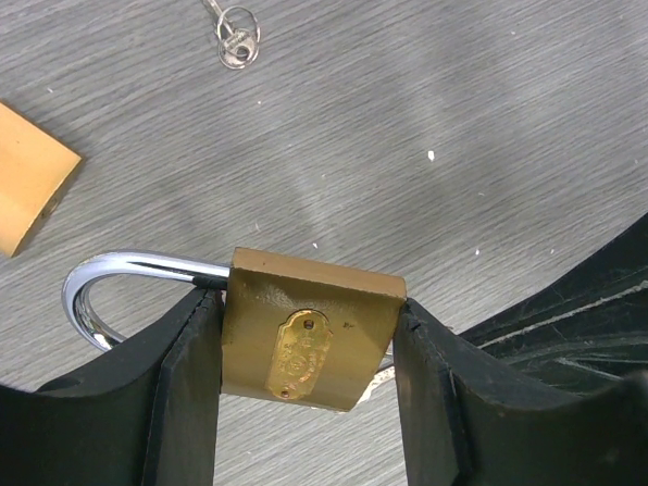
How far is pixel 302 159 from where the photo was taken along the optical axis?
9.66 inches

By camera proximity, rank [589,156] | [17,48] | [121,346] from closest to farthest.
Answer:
[121,346]
[17,48]
[589,156]

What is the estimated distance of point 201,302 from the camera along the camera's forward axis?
12.7cm

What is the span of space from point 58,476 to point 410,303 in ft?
0.321

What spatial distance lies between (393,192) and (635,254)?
14.1 cm

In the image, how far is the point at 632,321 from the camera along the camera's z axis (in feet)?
0.399

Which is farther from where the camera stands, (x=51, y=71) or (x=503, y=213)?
(x=503, y=213)

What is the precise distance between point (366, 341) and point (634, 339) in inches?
2.79

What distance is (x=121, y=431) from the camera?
0.064 m

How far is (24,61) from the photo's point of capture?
8.47 inches

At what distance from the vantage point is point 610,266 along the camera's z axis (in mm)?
132

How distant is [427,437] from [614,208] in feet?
0.818

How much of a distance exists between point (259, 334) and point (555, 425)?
0.330ft

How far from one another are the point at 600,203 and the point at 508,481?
0.270 m

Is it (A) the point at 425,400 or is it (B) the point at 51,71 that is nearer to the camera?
(A) the point at 425,400

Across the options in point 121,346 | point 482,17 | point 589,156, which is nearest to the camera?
point 121,346

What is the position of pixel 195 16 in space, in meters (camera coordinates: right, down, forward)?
(-0.062, -0.109, 0.227)

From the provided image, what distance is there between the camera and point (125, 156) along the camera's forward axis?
228mm

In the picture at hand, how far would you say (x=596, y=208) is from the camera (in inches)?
11.15

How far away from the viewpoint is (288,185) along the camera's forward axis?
24.5 cm

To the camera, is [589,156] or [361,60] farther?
[589,156]

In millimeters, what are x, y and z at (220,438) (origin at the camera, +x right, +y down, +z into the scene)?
(-57, 107, 254)

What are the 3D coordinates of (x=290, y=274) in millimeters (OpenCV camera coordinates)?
(-9, 9, 128)
